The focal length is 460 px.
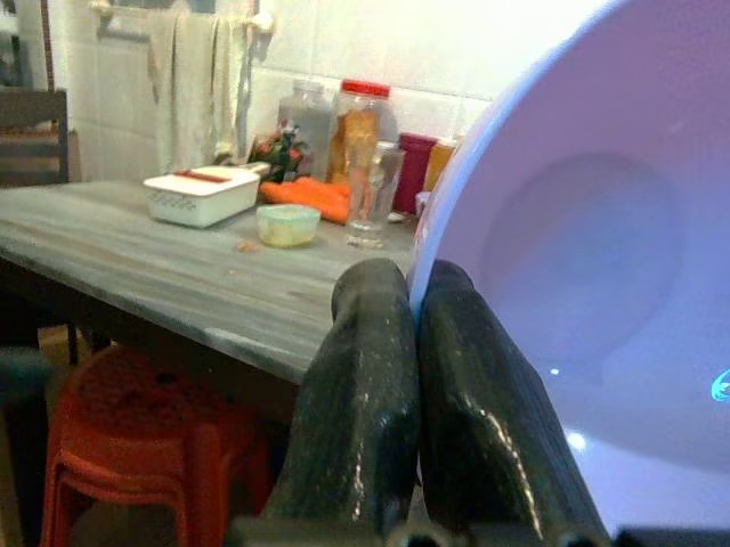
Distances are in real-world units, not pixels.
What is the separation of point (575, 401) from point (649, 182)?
0.066 m

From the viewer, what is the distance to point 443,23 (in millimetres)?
895

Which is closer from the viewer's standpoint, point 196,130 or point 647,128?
point 647,128

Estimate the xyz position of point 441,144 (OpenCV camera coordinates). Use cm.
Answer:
(14.7, -23.2, 87.1)

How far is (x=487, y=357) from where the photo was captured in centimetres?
6.3

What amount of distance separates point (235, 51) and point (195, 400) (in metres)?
0.792

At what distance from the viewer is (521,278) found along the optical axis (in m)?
0.126

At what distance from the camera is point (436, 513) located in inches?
2.51

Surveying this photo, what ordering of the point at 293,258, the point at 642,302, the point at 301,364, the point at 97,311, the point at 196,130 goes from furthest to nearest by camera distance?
the point at 196,130 > the point at 293,258 > the point at 97,311 > the point at 301,364 > the point at 642,302

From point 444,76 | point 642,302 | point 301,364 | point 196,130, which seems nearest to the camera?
point 642,302

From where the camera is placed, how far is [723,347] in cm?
13.4

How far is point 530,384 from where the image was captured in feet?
0.201

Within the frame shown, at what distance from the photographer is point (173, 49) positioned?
1.109 meters

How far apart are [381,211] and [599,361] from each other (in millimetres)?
555

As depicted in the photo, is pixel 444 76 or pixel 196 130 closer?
pixel 444 76

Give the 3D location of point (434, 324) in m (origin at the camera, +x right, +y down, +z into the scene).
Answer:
(0.011, 0.009, 0.070)

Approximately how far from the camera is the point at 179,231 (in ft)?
2.097

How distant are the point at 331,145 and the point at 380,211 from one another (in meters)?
0.345

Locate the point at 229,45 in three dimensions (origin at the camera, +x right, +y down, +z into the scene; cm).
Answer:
(-30.9, -50.9, 105.2)

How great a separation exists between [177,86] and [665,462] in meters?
1.253

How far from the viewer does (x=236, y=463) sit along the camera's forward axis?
686 millimetres

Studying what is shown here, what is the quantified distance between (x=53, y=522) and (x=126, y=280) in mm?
464

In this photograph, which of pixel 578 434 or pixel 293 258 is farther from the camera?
pixel 293 258
